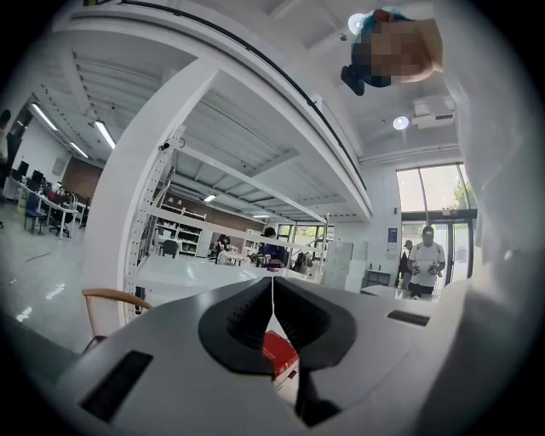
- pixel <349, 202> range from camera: 2.78 m
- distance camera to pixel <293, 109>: 1.22 m
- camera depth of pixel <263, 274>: 1.44 m
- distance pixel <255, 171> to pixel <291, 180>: 0.87 m
